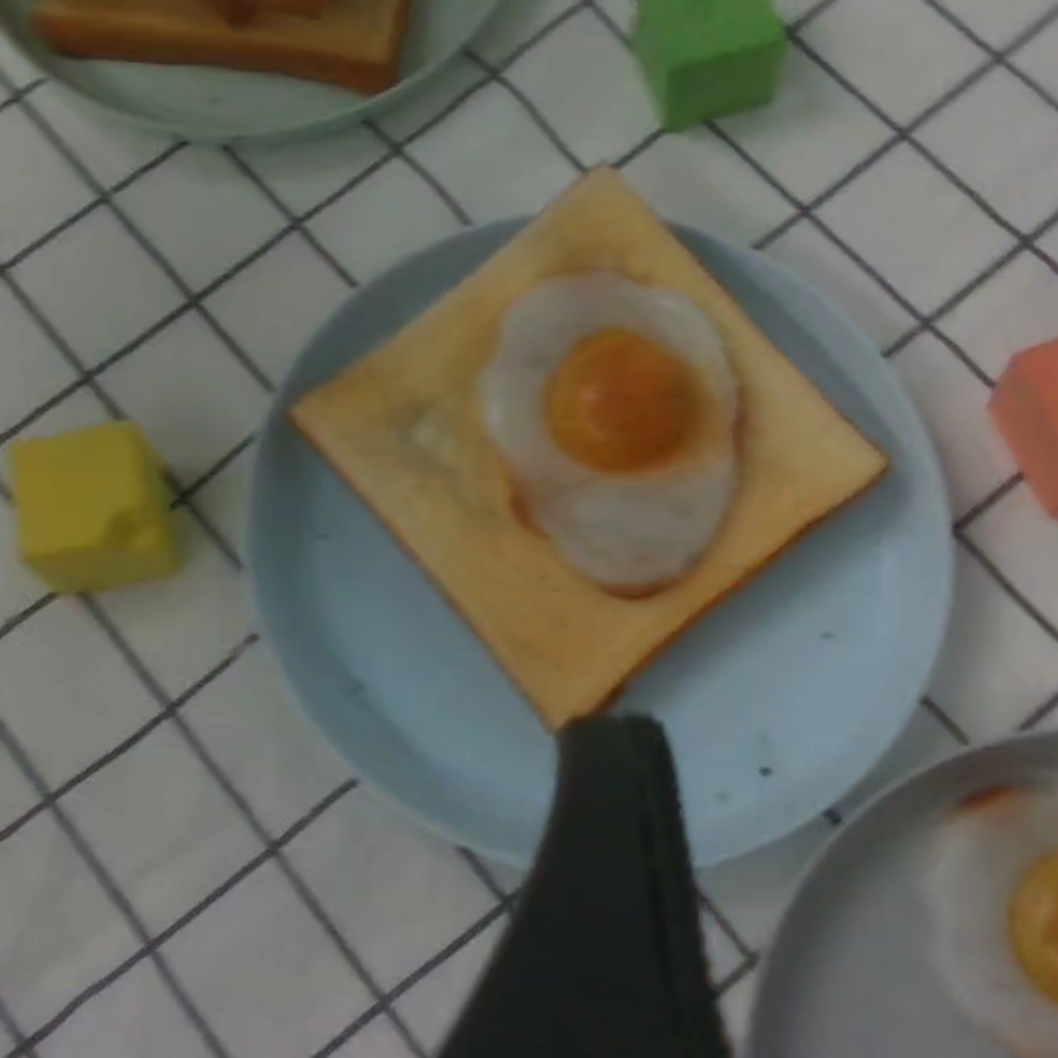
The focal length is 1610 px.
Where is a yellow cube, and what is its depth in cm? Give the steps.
Pixel: (89, 477)
Opposite edges: (75, 431), (106, 588)
Size in the image = √((106 − 75)² + (588 − 431)²) = 160 px
Real size ≈ 4.5 cm
Depth = focal length × real size ÷ size in the image = 1610 × 4.5 ÷ 160 = 45.3 cm
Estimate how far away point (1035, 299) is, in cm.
46.5
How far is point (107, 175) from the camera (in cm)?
50.7
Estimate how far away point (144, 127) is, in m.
0.499
